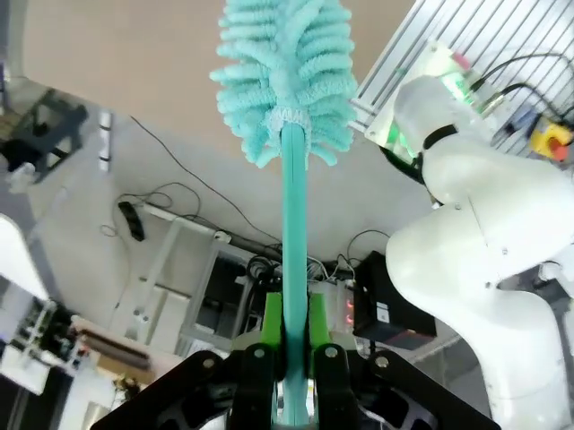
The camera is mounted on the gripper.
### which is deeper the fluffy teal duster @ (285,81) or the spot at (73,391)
spot at (73,391)

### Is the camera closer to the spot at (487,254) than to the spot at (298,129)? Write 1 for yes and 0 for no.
0

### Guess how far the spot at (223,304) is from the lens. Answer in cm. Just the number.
226.3

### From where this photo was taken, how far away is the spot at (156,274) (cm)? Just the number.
168.7

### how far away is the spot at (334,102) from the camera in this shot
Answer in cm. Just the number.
14.4

